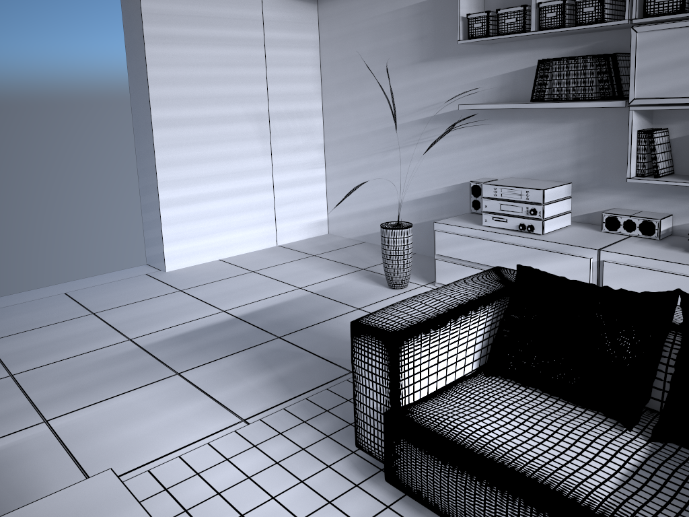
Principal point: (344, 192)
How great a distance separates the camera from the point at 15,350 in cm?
328

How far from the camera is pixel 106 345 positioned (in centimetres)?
330

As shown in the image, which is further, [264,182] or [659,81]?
[264,182]

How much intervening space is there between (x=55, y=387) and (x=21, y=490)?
80 cm

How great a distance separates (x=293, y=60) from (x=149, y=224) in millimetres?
1882

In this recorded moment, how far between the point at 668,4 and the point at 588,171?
43.1 inches

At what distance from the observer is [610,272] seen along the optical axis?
3.08m

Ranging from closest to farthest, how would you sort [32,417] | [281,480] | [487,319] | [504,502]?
1. [504,502]
2. [281,480]
3. [487,319]
4. [32,417]

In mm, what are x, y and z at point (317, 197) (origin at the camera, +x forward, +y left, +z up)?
(5623, 252, -48)

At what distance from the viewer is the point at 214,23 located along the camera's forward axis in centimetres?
475

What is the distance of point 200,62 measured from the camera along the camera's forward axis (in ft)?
15.4

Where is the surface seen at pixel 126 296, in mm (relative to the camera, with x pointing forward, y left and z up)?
(4120, 1517, -722)

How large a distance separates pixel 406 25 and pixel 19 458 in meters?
3.75

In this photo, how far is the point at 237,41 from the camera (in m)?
4.90

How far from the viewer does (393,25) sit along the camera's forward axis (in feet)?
15.6

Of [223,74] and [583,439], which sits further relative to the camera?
[223,74]

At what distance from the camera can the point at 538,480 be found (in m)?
1.52

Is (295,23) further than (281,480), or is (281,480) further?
(295,23)

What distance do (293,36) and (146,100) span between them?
4.84 ft

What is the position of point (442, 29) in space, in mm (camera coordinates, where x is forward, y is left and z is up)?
(4392, -725, 1208)

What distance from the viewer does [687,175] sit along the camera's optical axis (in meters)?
3.25

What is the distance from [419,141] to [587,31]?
159cm

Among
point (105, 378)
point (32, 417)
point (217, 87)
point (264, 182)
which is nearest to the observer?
point (32, 417)
